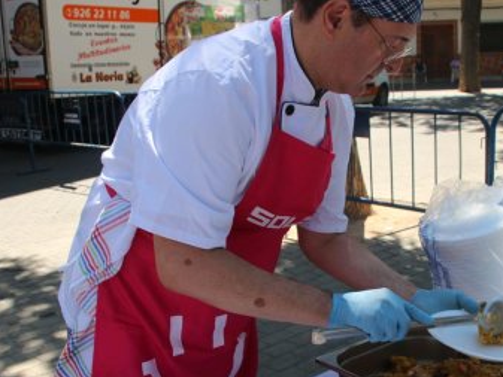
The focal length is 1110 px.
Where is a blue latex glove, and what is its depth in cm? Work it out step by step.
Pixel: (376, 313)
Endpoints: (333, 307), (430, 321)
Size in pixels = √((430 - 333)² + (321 - 307)²) = 98 px
Real size ≈ 16.0 cm
Distance from the camera = focal length × real size / size in pixels = 1110 × 16.0 / 98 = 181.2 cm
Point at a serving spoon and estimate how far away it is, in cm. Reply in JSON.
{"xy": [485, 321], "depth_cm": 188.5}
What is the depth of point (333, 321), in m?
1.817
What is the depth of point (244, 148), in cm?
174.9
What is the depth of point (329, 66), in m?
1.788
